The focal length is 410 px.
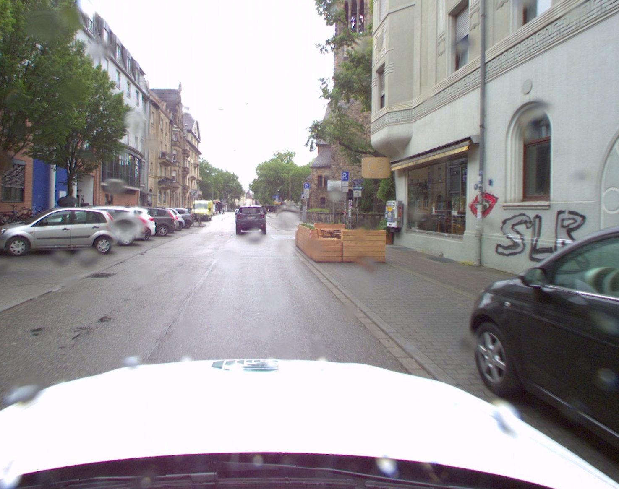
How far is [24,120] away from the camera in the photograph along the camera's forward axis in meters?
15.1

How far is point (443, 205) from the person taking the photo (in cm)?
1709

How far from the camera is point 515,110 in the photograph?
9.90 m

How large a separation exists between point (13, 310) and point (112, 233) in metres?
7.17

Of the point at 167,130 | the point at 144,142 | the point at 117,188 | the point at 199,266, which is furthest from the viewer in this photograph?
the point at 167,130

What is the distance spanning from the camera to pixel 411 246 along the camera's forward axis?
15.7 meters

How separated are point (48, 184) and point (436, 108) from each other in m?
26.1

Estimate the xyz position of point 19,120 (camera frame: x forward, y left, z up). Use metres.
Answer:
(12.39, 10.14, 4.23)

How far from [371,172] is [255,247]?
19.1 ft

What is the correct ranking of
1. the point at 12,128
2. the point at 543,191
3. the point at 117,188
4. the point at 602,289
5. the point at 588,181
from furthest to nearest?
1. the point at 117,188
2. the point at 12,128
3. the point at 543,191
4. the point at 588,181
5. the point at 602,289

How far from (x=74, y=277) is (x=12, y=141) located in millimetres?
9138

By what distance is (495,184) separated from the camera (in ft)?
35.2

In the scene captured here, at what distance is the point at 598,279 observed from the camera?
333 cm

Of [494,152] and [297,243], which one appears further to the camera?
[297,243]

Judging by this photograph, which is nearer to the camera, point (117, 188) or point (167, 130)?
point (117, 188)

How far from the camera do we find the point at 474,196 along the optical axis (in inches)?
459

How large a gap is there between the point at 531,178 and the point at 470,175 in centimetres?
170

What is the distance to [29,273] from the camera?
28.2 feet

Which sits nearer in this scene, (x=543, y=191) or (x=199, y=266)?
(x=543, y=191)

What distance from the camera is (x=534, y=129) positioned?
10.1 metres

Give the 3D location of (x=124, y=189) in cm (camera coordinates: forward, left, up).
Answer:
(4103, 2021, 585)

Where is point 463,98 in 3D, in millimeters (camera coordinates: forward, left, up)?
(12010, -4178, 4071)

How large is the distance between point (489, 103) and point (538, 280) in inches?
354
